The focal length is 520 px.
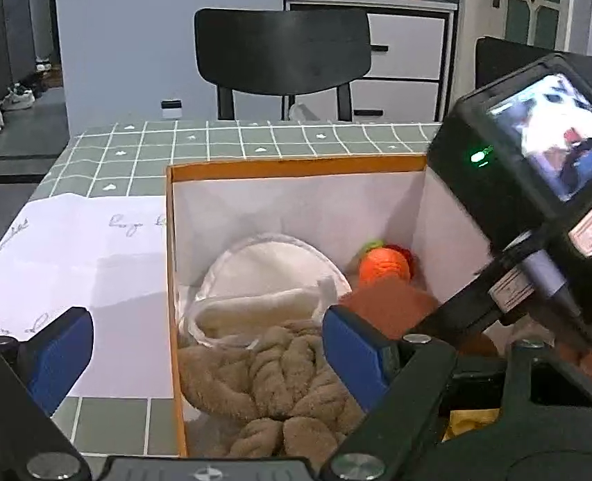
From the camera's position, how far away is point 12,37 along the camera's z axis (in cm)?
296.3

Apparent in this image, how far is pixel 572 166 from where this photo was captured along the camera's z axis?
0.517 feet

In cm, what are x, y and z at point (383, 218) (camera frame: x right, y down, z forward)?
(7.2, -1.7, 42.5)

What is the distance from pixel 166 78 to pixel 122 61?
192 millimetres

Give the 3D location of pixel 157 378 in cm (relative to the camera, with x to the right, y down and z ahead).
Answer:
(-9.2, 9.6, 34.0)

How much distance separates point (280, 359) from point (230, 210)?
160 millimetres

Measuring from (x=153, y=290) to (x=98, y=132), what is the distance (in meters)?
0.401

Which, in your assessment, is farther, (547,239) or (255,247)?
(255,247)

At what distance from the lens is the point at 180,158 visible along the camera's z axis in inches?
25.82

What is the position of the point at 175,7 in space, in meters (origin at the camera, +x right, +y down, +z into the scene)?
(-0.438, -0.886, 1.803)

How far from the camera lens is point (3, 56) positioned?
2838 mm

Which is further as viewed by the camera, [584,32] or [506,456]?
[584,32]

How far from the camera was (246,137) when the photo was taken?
28.52 inches

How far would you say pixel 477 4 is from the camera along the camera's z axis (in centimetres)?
193.7

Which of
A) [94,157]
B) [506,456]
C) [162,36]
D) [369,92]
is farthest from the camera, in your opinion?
[369,92]

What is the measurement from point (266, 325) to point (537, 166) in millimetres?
201

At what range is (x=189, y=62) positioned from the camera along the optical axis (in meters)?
1.930

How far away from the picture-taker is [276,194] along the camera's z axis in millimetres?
394

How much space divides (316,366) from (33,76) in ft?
12.686

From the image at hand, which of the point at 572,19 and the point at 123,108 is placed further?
the point at 123,108

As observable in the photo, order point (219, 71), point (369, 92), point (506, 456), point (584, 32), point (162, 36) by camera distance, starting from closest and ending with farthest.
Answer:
point (506, 456) → point (219, 71) → point (584, 32) → point (162, 36) → point (369, 92)

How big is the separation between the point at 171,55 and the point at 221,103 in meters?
0.928

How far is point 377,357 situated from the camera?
0.361 ft
